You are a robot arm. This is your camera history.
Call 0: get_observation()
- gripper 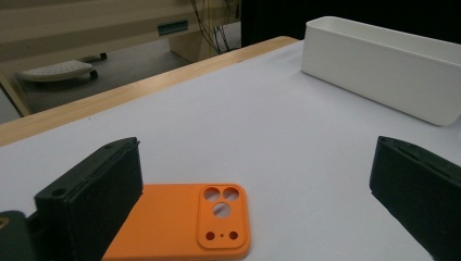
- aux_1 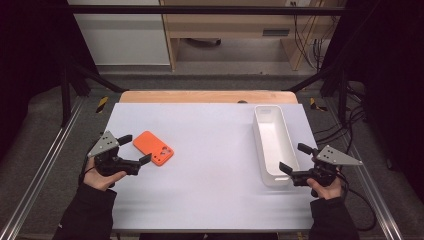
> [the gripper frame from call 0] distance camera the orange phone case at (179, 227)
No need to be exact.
0.21 metres
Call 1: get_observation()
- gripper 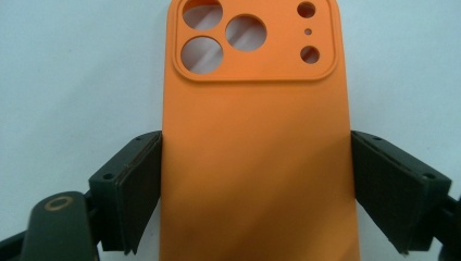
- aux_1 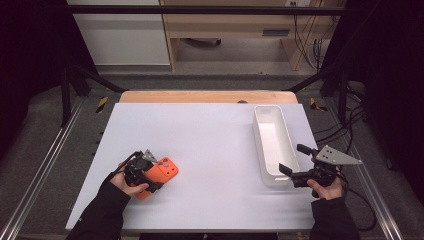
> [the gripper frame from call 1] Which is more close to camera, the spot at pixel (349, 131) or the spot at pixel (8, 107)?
the spot at pixel (349, 131)
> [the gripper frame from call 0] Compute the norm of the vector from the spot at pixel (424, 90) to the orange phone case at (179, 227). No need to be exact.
0.38 metres
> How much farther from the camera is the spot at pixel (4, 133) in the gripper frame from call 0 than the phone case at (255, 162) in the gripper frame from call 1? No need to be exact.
0.27 metres
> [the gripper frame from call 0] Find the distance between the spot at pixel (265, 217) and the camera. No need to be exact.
0.24 metres
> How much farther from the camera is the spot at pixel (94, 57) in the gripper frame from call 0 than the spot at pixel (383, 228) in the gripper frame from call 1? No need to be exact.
1.83 metres
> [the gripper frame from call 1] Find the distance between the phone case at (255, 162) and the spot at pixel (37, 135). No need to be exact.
0.10 metres
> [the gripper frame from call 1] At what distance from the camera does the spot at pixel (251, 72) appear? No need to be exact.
0.09 metres
